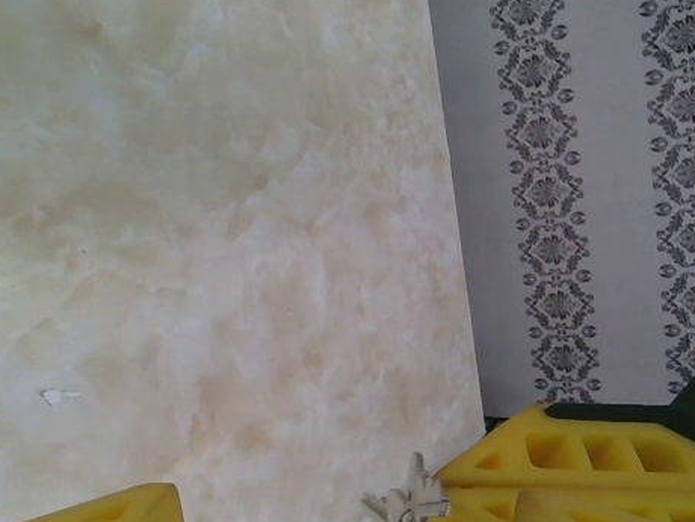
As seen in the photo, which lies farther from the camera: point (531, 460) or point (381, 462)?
Point (381, 462).
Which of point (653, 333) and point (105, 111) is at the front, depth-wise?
Point (105, 111).
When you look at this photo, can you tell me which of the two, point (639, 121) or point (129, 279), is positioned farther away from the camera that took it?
Point (639, 121).
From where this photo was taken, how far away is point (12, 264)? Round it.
22 cm.
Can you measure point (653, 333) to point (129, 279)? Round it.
52 cm.
